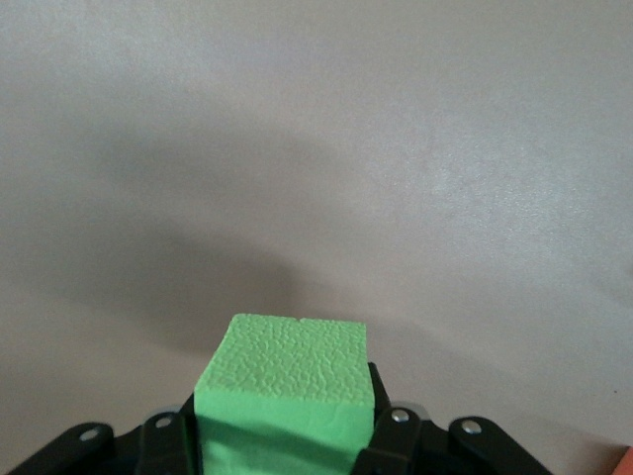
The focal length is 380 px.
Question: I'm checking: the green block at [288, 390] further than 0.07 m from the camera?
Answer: Yes

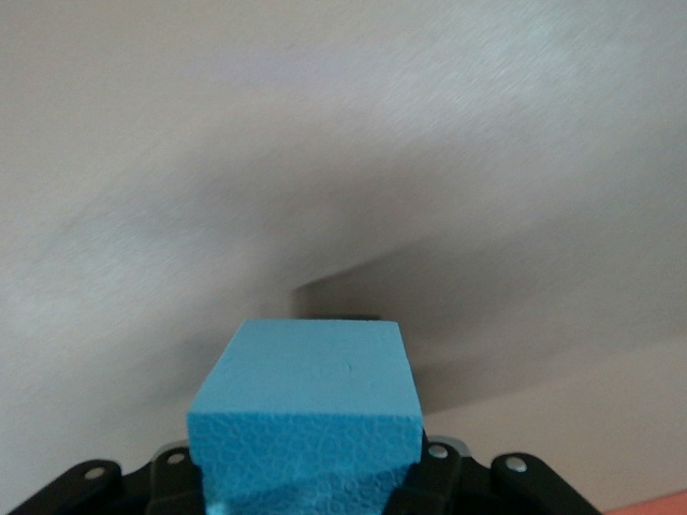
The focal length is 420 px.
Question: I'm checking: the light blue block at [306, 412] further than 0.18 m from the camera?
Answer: No

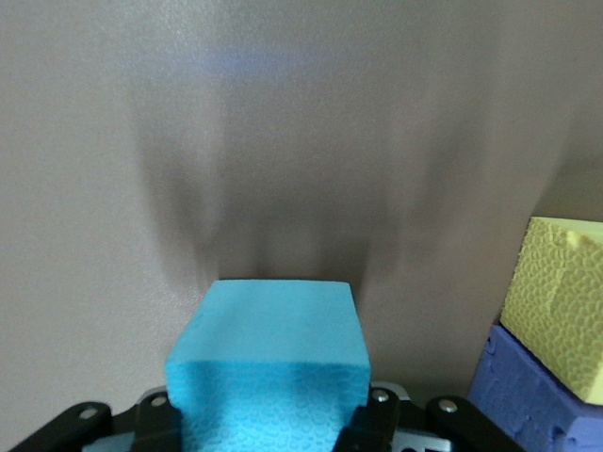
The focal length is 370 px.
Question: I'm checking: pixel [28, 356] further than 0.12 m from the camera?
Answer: Yes

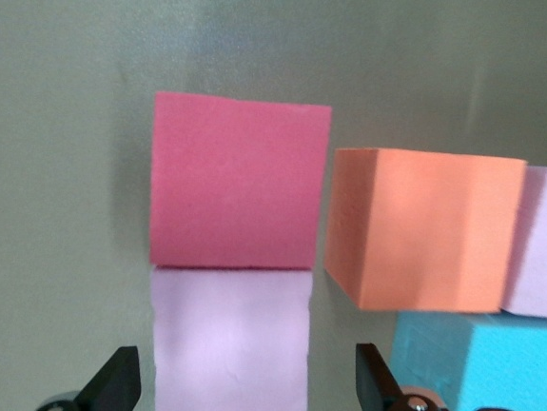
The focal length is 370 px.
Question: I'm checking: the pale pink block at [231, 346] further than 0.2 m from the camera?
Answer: No

